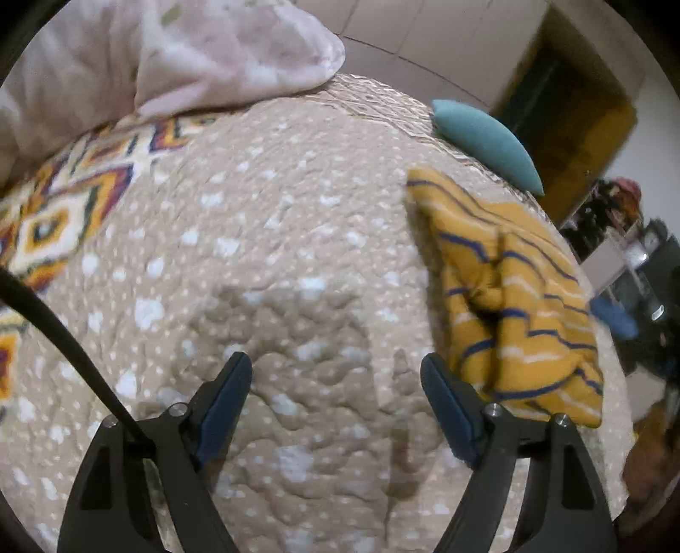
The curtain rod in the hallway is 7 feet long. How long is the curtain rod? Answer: The curtain rod is 7 feet long.
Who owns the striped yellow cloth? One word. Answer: Unknown
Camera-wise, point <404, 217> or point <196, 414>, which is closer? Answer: Point <196, 414>
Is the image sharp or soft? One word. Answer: Soft
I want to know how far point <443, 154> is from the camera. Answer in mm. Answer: About 505 mm
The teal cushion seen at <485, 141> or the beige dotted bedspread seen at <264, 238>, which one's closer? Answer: The beige dotted bedspread
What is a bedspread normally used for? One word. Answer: Covering
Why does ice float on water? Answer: Ice floats because it is less dense than liquid water.
